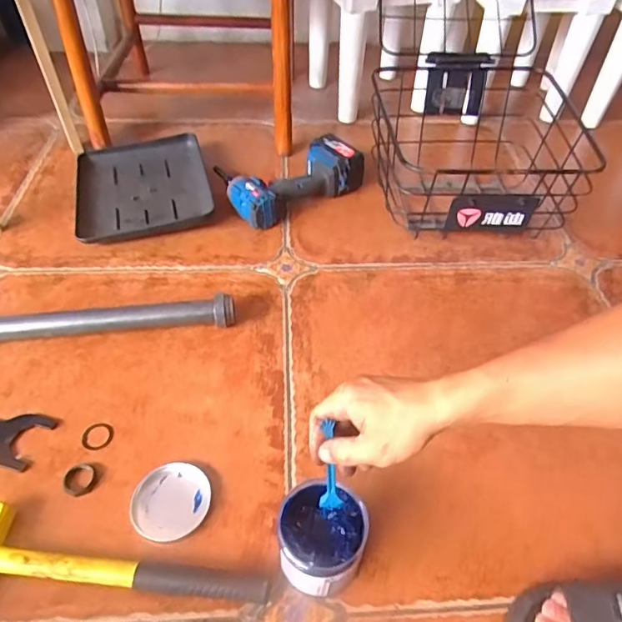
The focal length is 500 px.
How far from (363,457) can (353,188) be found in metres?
0.63

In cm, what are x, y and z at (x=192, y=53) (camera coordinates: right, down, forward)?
(-32.9, -71.2, 138.8)

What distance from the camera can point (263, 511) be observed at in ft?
1.81

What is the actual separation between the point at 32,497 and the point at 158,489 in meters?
0.14

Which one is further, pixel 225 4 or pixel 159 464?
pixel 225 4

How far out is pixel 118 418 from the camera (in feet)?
2.03

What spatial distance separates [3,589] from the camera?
1.605 feet

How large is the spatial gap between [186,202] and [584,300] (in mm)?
672

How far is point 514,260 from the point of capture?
0.83m

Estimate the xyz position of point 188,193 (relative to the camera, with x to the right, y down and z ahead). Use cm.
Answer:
(-21.9, -20.8, 89.1)

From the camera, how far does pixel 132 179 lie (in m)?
0.92

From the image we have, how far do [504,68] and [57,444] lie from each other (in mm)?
912

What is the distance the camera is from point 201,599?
19.49 inches

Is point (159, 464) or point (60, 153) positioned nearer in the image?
point (159, 464)

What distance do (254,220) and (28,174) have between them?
46.0 cm

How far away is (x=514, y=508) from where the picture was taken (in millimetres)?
574

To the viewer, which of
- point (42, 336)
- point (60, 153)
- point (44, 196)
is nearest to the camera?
point (42, 336)

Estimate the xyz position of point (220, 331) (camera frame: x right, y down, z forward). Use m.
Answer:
(-0.130, 0.029, 0.719)

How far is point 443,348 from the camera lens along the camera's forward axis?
710 mm

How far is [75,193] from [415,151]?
63.9cm

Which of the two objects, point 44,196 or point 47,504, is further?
point 44,196

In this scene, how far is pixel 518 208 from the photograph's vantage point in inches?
30.20

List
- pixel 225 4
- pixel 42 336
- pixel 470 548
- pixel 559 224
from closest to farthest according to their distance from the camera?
pixel 470 548 → pixel 42 336 → pixel 559 224 → pixel 225 4
